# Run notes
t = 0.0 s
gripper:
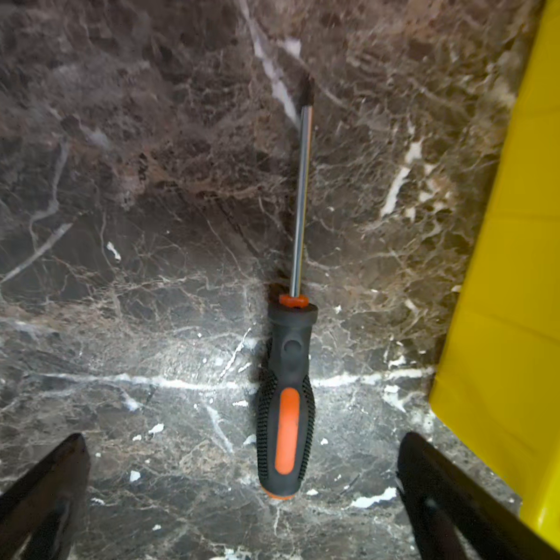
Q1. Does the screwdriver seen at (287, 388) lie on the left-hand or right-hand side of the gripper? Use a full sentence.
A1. In the photo, the screwdriver seen at (287, 388) is found to the right of the gripper.

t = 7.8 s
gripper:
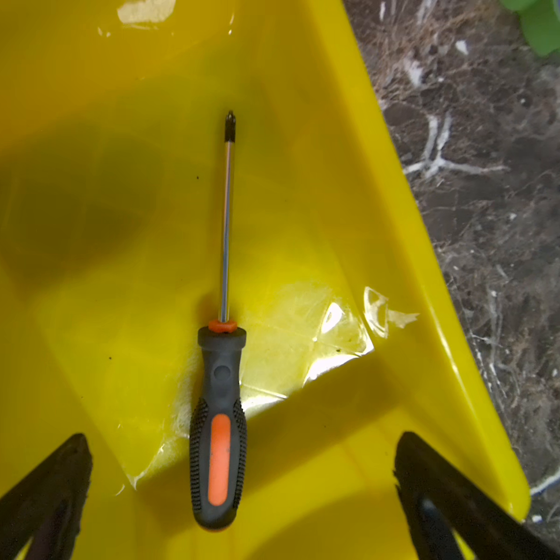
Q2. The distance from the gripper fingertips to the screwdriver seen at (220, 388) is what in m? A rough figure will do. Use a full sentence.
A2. Right now, the screwdriver seen at (220, 388) is 0.05 meters from the gripper tips.

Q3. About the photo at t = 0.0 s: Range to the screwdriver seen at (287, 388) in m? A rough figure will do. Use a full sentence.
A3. The camera sees the screwdriver seen at (287, 388) at a depth of 0.15 meters.

